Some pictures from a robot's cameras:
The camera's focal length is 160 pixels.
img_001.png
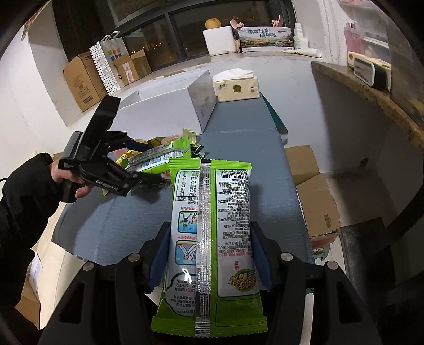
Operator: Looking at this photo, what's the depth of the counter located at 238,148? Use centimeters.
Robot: 30.9 cm.
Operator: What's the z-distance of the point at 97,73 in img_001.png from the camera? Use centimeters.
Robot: 68.3 cm.
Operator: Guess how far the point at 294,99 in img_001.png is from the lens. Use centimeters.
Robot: 56.0 cm.
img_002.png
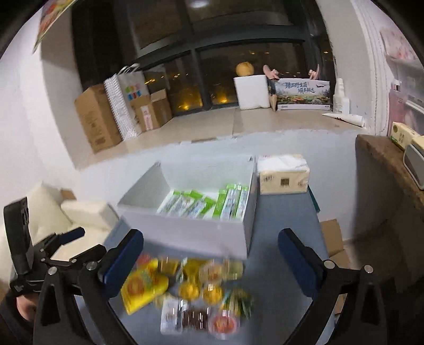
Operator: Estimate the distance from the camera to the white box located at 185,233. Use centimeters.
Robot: 28.7 cm.
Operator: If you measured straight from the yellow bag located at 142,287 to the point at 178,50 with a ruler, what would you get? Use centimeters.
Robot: 112.3 cm.
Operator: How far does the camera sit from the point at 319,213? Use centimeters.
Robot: 61.6 cm.
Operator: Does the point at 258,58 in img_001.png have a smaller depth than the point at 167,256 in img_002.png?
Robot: No.
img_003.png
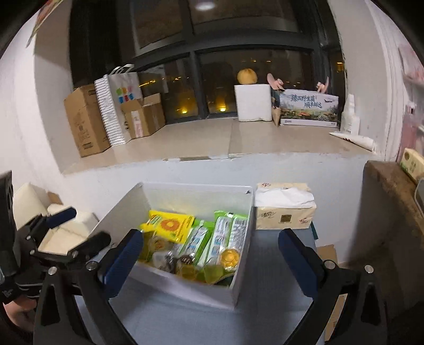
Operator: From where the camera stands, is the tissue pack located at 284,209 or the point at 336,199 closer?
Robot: The tissue pack located at 284,209.
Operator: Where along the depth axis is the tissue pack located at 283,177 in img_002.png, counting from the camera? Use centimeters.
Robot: 37.8 cm.
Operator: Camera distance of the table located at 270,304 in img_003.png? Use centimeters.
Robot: 21.2 cm.
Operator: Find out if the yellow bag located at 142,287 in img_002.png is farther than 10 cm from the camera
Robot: Yes.
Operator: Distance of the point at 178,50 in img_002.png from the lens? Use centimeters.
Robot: 73.7 cm.
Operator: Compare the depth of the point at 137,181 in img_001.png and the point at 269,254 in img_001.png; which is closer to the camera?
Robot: The point at 269,254 in img_001.png.
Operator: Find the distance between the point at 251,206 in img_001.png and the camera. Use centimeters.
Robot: 22.1 cm.
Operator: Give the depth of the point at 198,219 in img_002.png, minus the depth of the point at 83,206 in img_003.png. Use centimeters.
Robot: -47.8 cm.
